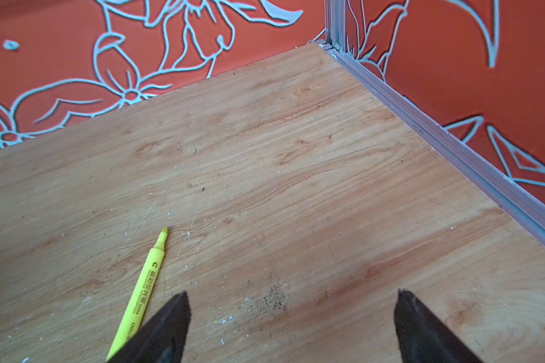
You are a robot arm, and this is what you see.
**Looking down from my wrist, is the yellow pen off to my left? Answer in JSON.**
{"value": true}

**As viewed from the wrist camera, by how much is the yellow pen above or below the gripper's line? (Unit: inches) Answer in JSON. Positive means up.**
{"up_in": -5.0}

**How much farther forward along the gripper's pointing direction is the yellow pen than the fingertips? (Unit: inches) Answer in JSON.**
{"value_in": 3.3}

